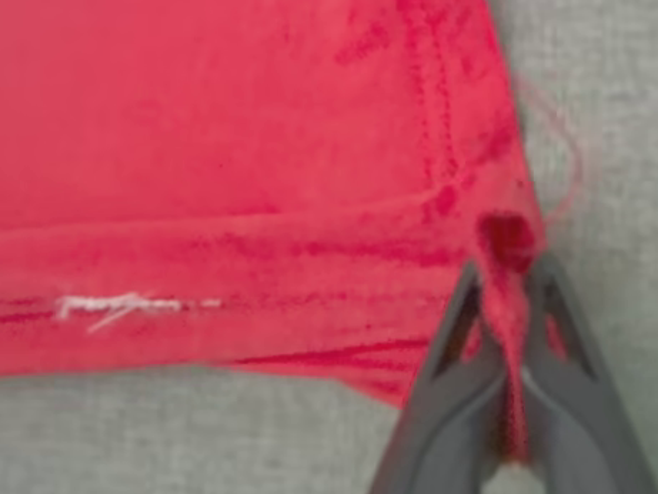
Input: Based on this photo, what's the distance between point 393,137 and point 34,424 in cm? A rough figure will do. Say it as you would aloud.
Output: nine centimetres
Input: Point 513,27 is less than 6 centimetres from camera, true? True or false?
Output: false
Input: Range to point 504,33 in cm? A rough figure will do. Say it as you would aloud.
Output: twelve centimetres
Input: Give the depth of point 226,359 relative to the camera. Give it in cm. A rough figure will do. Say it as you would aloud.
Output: thirteen centimetres
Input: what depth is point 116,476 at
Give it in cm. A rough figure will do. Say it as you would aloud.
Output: fourteen centimetres
